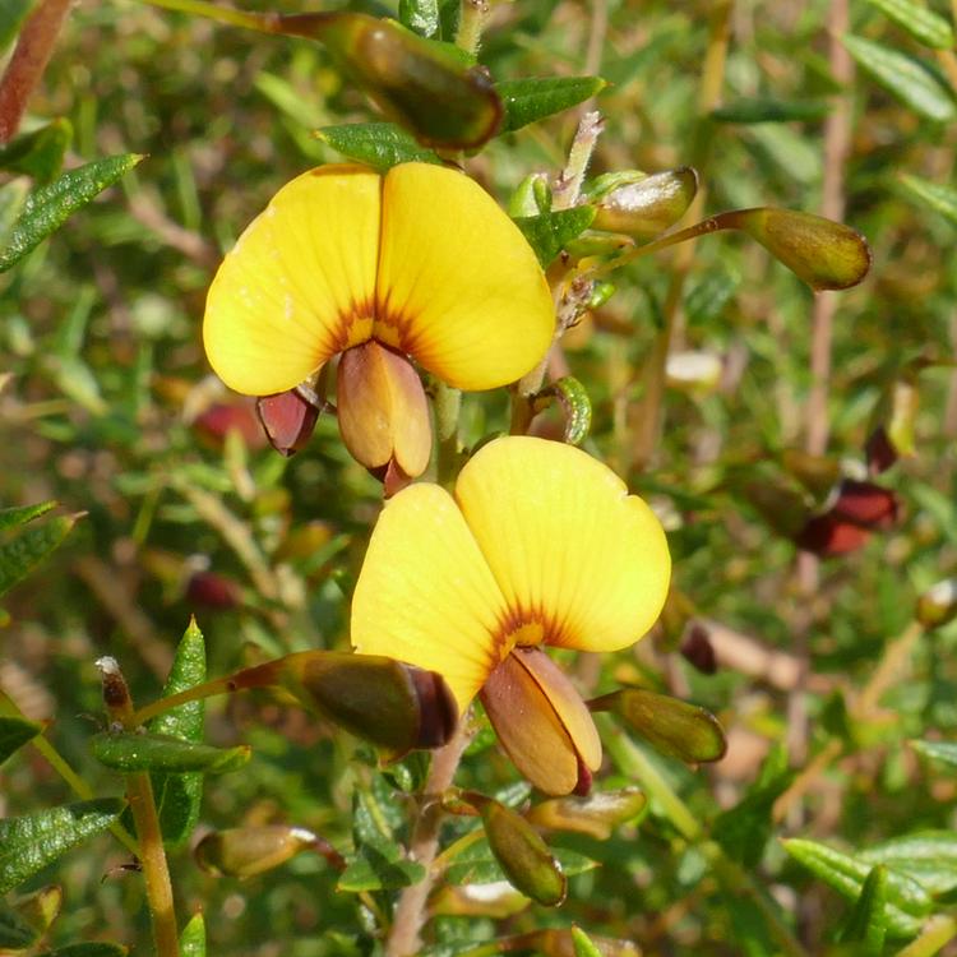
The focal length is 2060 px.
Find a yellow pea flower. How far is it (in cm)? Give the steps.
Pixel: (514, 592)
Opposite edges: (502, 439), (537, 786)
Apparent size = √((537 - 502)² + (786 - 439)²) = 349 px
Real size ≈ 1.3 cm
Distance from the camera = focal length · real size / apparent size = 2060 · 1.3 / 349 = 7.7 cm
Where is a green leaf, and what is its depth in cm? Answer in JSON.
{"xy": [181, 727], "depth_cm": 8.1}
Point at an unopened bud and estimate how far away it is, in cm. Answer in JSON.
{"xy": [807, 245], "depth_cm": 7.9}
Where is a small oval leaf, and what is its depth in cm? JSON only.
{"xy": [165, 754], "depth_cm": 7.0}
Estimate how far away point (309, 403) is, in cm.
8.2
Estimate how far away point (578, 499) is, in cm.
7.8
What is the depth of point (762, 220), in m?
0.081
